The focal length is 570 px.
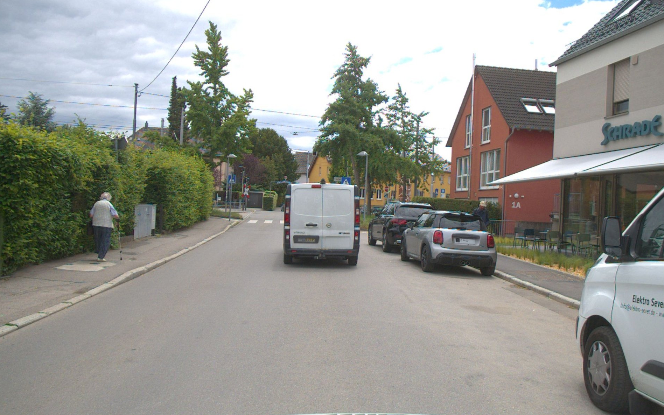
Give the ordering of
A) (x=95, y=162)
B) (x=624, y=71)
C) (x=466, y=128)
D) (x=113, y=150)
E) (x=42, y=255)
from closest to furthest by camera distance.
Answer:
1. (x=42, y=255)
2. (x=95, y=162)
3. (x=113, y=150)
4. (x=624, y=71)
5. (x=466, y=128)

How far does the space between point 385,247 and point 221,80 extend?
28.0m

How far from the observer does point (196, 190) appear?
89.7 feet

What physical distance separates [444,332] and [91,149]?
34.3ft

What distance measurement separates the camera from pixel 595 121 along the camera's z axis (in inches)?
771

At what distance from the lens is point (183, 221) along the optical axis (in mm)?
25020

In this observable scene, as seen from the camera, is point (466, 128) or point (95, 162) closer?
point (95, 162)

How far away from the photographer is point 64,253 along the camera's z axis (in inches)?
495

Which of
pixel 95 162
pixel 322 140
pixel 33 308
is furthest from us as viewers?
pixel 322 140

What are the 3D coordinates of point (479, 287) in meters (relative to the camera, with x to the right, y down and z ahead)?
(2.90, 1.51, 11.11)

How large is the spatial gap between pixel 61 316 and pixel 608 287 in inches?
267

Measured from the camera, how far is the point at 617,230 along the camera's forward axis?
4.36m

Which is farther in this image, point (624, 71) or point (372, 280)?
point (624, 71)

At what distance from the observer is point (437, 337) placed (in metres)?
6.67

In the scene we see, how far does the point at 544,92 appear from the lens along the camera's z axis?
113 feet

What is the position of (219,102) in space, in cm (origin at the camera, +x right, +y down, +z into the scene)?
(-817, -735, 4130)

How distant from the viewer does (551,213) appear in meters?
31.6

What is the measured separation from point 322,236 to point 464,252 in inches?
130

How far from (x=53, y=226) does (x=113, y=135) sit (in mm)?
5135

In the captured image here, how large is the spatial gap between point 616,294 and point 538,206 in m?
28.8

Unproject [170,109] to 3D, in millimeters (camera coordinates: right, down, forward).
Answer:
(-21320, -12300, 74654)

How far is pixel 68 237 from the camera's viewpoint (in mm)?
12418

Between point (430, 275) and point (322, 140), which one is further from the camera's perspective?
point (322, 140)
